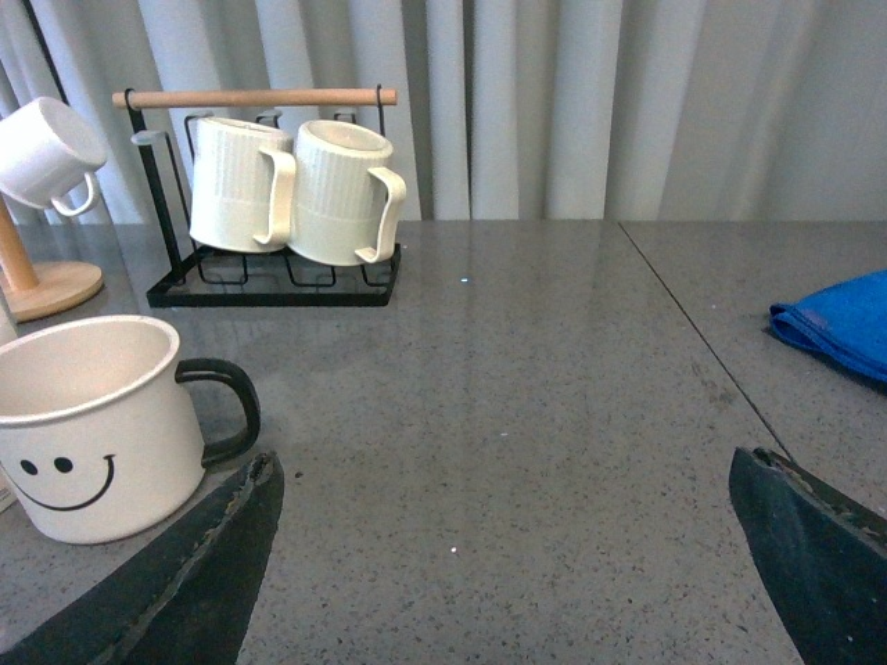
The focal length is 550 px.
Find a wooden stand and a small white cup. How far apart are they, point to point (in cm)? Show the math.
Wooden stand: at (42, 290), depth ≈ 51.7 cm
Small white cup: at (244, 162), depth ≈ 42.9 cm
Difference across the image ≈ 24.3 cm
Depth difference = 51.7 - 42.9 = 8.8 cm
Straight-line distance = sqrt(difference across the image^2 + depth difference^2) = sqrt(24.3^2 + 8.8^2) = 25.8 cm
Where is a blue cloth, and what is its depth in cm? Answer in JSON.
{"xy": [839, 322], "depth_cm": 42.9}
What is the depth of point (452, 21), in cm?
59.9
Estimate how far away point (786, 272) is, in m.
0.57
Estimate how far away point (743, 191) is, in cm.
73.1
